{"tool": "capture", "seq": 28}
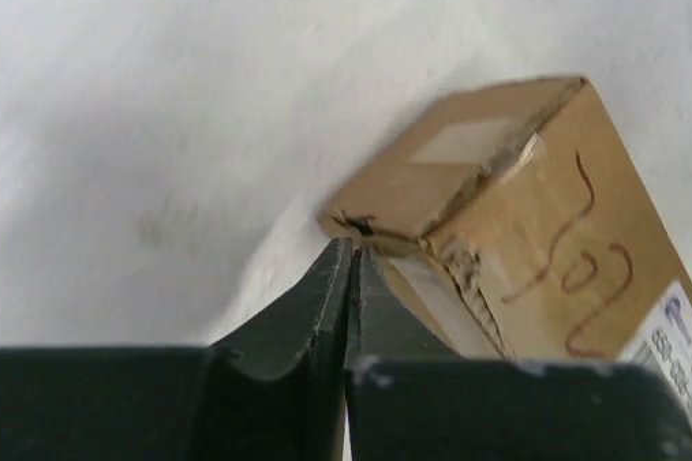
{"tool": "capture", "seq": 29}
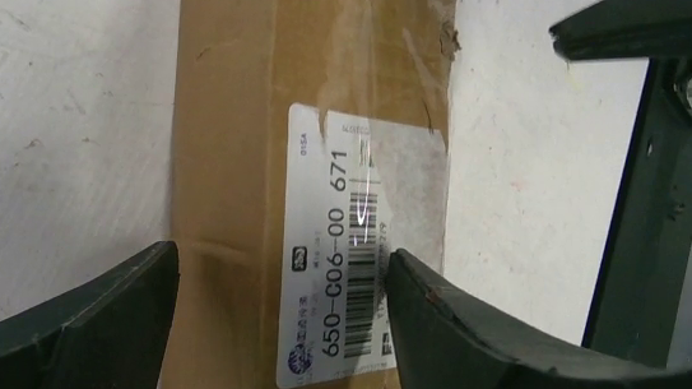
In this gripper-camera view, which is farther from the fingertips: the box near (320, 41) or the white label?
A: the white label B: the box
B
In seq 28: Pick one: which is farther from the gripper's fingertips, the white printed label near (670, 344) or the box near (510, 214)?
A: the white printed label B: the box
A
